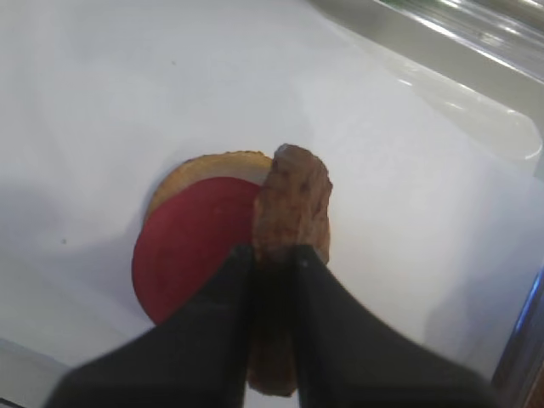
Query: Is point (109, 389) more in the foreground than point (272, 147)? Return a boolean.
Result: True
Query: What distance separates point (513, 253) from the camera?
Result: Around 0.231m
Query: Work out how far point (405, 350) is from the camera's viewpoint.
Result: Around 0.065m
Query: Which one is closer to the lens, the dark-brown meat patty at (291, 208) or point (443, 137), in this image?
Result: The dark-brown meat patty at (291, 208)
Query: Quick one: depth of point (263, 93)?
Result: Around 0.223m
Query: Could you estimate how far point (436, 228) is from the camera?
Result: Around 0.229m
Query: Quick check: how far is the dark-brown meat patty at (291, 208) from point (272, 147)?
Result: Around 0.105m
